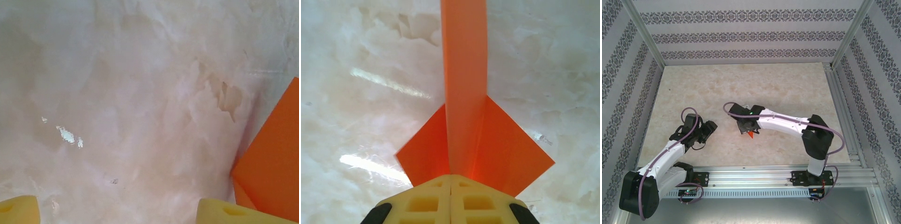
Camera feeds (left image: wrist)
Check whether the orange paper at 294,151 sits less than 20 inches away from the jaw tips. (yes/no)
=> yes
